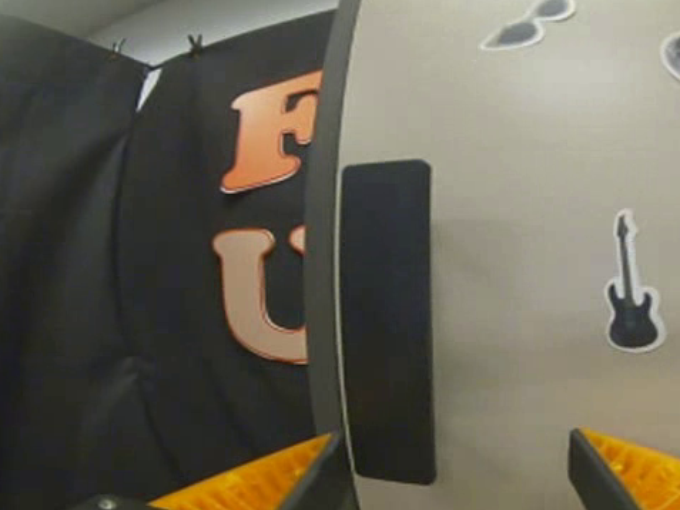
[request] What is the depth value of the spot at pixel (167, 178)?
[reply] The spot at pixel (167, 178) sits about 842 millimetres away.
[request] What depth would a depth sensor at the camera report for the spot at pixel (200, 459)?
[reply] 690 millimetres, roughly.
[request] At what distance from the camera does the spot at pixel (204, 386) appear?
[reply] About 804 millimetres.
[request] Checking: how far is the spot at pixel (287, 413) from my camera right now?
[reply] It's roughly 831 millimetres from the lens.
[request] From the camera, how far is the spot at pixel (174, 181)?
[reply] Approximately 842 millimetres.
